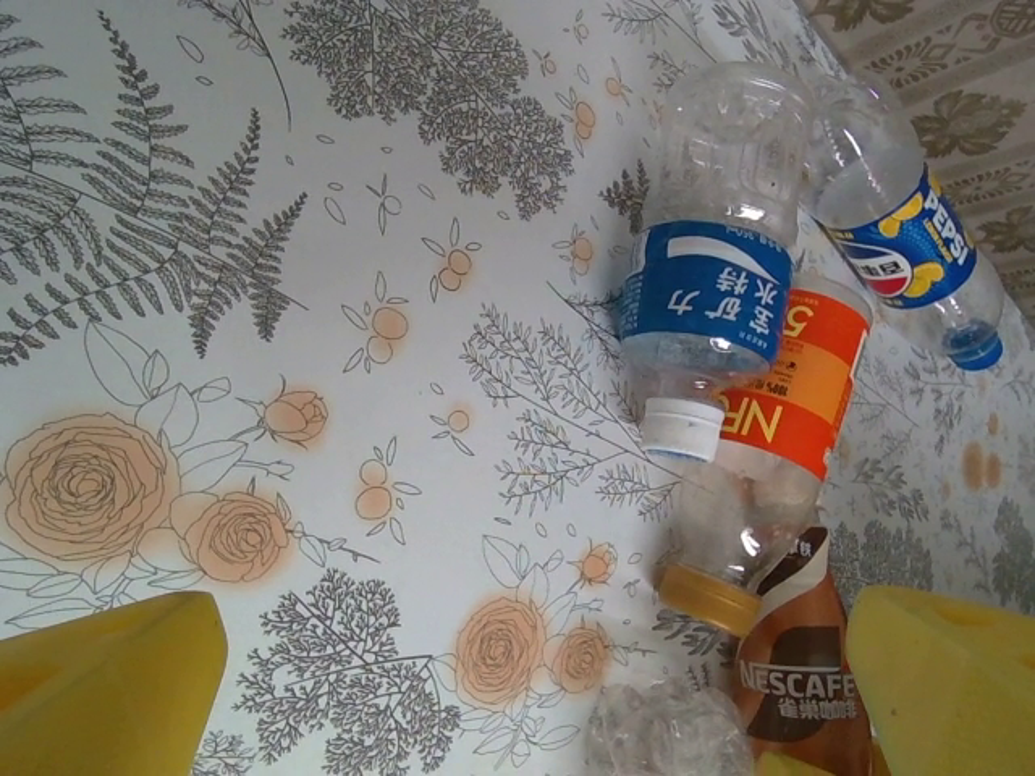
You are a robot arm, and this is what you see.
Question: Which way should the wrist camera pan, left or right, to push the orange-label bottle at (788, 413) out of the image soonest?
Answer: left

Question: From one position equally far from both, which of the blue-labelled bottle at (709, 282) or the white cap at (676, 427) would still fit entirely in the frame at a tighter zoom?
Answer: the white cap

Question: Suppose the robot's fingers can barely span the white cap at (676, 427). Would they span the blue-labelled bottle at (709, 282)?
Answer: no

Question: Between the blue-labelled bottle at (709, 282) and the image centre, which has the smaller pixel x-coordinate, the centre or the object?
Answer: the centre

